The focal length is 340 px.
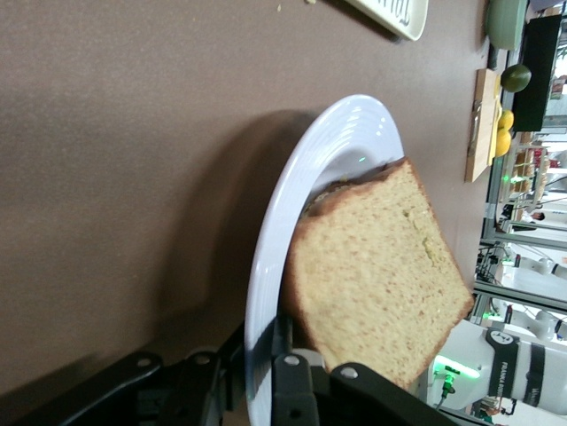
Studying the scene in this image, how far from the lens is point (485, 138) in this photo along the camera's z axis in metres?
0.80

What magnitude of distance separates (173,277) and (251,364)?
0.05 meters

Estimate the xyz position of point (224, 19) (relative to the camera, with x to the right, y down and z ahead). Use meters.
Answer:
(-0.027, -0.086, 0.149)

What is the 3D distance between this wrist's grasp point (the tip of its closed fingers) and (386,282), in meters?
0.08

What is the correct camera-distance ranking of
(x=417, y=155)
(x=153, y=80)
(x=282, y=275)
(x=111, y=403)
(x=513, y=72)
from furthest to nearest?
(x=513, y=72) > (x=417, y=155) > (x=282, y=275) > (x=153, y=80) > (x=111, y=403)

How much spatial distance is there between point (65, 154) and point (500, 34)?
84.1 cm

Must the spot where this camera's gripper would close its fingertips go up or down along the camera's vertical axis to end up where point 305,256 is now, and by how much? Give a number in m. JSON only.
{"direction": "up", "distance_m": 0.044}

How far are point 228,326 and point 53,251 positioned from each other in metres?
0.10

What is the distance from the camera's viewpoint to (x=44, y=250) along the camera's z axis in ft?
0.34

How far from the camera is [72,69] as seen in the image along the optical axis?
10.4 centimetres

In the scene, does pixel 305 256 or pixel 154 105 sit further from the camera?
pixel 305 256

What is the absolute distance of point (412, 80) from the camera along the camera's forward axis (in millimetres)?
369

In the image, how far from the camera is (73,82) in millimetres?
105

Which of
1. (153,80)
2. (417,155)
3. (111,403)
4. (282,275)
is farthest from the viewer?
(417,155)

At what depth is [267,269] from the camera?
0.14 m

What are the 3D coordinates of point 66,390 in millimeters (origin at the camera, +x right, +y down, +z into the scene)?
(-75, 59, 116)

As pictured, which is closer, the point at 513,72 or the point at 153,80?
the point at 153,80

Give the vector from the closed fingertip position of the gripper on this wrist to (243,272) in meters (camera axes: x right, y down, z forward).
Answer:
(-0.013, -0.033, 0.019)

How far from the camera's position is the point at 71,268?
112 millimetres

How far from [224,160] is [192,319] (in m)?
0.07

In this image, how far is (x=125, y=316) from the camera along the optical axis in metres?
0.13

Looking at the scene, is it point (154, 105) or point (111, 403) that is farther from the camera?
point (154, 105)

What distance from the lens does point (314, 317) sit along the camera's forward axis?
16.0 cm

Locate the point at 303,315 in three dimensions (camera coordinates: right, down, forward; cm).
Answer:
(0.8, 4.5, 15.7)

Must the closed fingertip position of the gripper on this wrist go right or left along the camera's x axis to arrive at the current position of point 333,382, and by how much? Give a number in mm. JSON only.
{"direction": "right", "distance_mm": 25}

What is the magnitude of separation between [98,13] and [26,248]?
76 millimetres

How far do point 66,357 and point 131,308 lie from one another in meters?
0.03
